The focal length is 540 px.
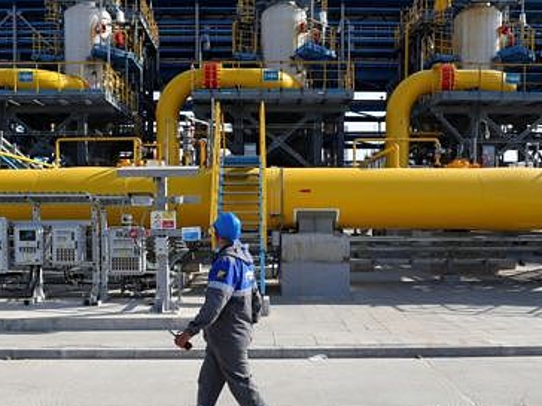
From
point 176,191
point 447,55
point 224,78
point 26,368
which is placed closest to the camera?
point 26,368

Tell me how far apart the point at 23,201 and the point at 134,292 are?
2.39m

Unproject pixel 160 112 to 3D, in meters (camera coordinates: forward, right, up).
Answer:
(18.45, -3.85, 3.15)

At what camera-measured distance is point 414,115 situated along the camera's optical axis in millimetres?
21478

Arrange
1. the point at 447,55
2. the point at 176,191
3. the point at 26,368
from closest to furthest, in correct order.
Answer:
the point at 26,368, the point at 176,191, the point at 447,55

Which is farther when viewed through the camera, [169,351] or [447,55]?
[447,55]

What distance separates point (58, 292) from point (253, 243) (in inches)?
143

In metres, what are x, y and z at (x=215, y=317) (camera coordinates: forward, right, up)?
(3.72, -0.39, -0.79)

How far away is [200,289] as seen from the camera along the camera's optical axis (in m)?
10.5

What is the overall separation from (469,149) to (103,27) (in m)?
14.6

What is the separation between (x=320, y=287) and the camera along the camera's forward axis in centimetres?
987

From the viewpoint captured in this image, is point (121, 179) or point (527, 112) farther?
point (527, 112)

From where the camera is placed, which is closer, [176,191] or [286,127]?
[176,191]

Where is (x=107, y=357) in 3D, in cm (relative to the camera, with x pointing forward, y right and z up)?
(643, -197, -186)

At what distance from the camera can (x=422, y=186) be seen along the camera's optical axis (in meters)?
10.5

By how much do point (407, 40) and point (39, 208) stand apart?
20.9m

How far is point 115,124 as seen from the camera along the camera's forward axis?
23.5 m

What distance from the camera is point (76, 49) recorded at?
20287mm

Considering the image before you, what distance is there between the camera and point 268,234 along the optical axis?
11.2 meters

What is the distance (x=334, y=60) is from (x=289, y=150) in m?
4.02

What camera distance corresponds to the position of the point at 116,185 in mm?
10221

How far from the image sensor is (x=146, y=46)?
27.4 meters

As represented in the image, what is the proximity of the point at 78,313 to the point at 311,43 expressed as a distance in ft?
51.6
